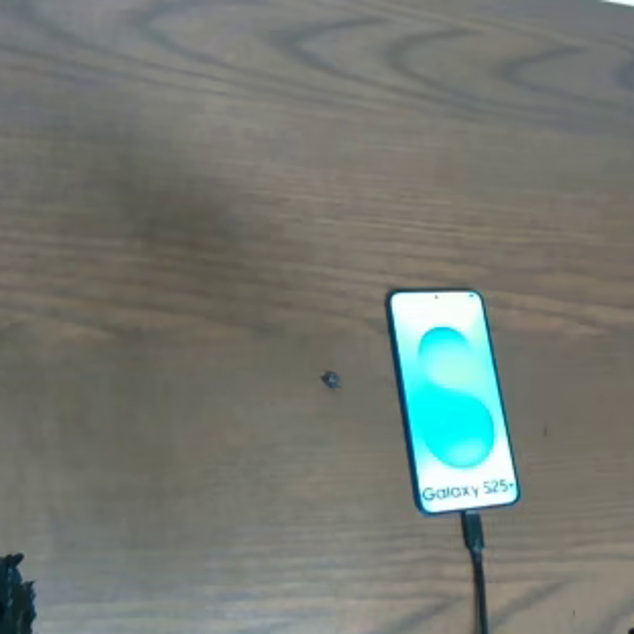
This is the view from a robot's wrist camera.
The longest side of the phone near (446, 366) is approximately 16 cm.
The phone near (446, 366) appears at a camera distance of 47 cm.
